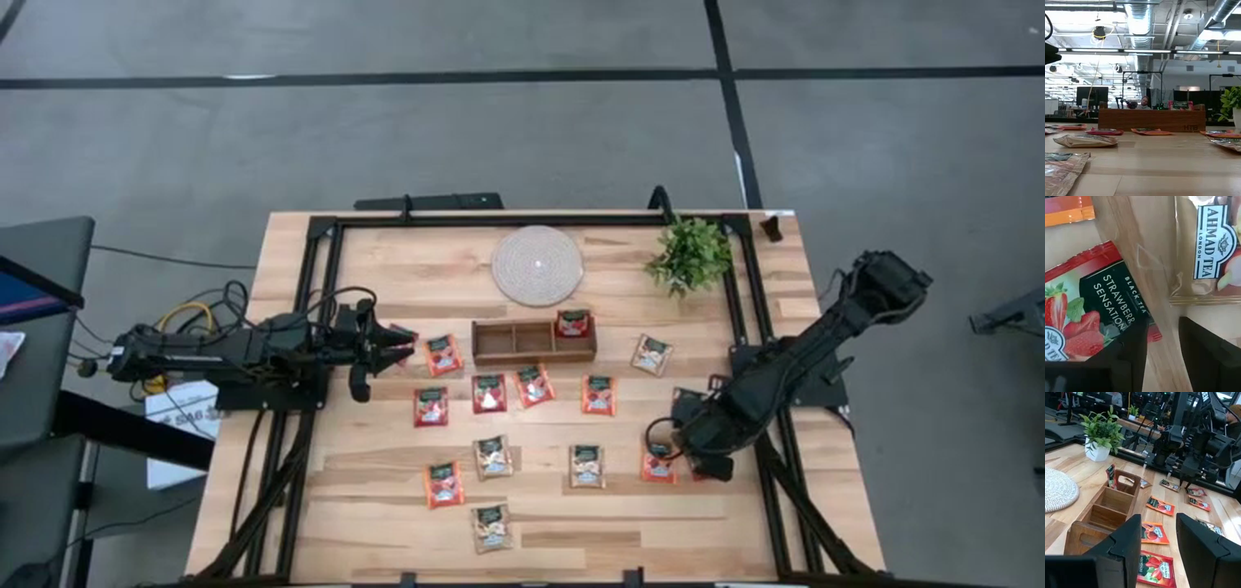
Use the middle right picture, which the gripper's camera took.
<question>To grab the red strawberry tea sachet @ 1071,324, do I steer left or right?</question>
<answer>Left.</answer>
